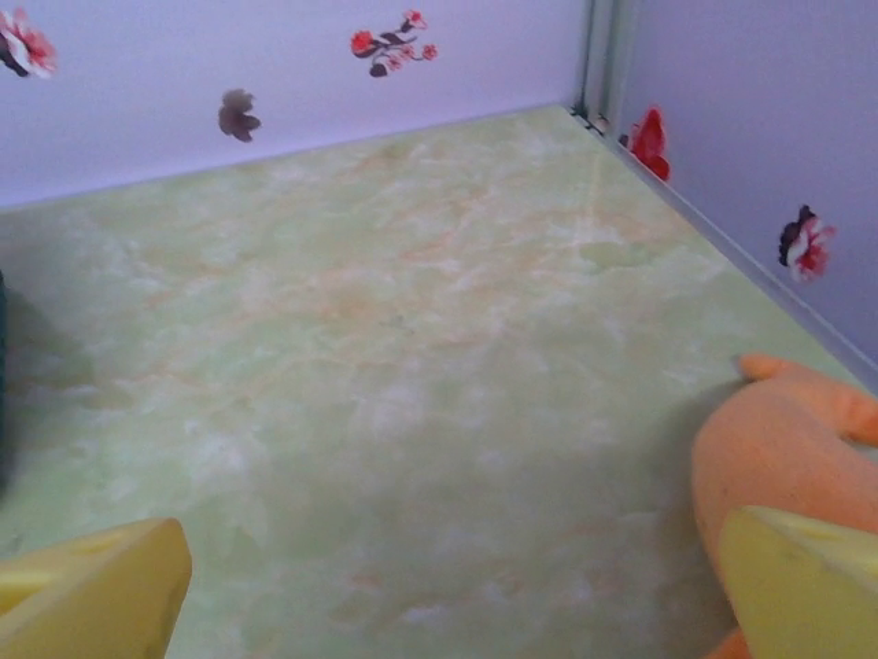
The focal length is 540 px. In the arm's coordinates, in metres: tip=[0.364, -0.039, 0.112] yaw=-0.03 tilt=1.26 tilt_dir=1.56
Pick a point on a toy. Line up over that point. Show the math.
Toy: at (782, 453)
Spot straight below the gripper: below the picture
Gap right in the picture ≈ 0.095 m
Gap up in the picture ≈ 0.047 m
Picture right, in the arm's axes = (cos(yaw), sin(yaw)) = (cos(-0.03), sin(-0.03)) = (1.000, -0.030)
Picture up, in the arm's axes = (-sin(yaw), cos(yaw)) = (0.030, 1.000)
Move = gap right × picture right + gap up × picture up = 0.095 × (1.000, -0.030) + 0.047 × (0.030, 1.000) = (0.096, 0.044) m
Target = tip + move = (0.364, -0.039) + (0.096, 0.044) = (0.460, 0.005) m
Distance to move = √(0.096² + 0.044²) = 0.106 m
Lined up before moving (within 0.02 m)? 0.106 ≥ 0.02, so no
